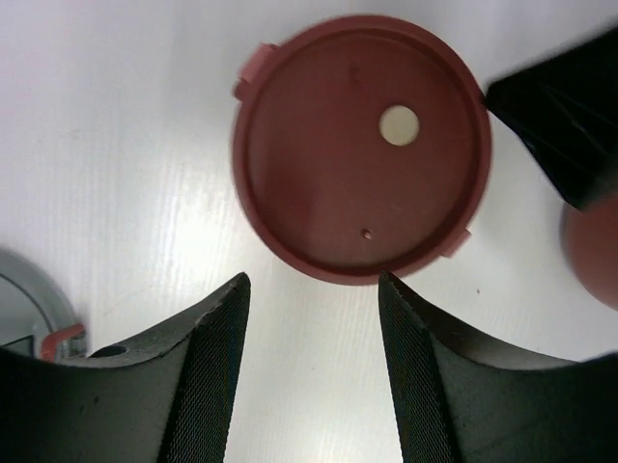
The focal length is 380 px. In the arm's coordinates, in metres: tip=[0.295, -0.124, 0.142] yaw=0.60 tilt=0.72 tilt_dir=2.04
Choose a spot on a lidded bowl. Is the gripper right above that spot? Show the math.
Lidded bowl: pixel (362, 145)
Where the gripper would land: (298, 245)
Error right in the picture: about 0.036 m
Error up in the picture: about 0.056 m
Picture right, in the arm's axes = (cos(yaw), sin(yaw)) = (cos(0.60), sin(0.60)) = (0.825, 0.565)
Picture up, in the arm's axes = (-sin(yaw), cos(yaw)) = (-0.565, 0.825)
Move = error right * picture right + error up * picture up = 0.036 * (0.825, 0.565) + 0.056 * (-0.565, 0.825) = (-0.002, 0.067) m
New position = tip + move = (0.295, -0.124) + (-0.002, 0.067) = (0.293, -0.057) m
Length of the move = sqrt((-0.002)^2 + 0.067^2) = 0.067 m
Lined up (within 0.02 m)? 0.067 >= 0.02, so no
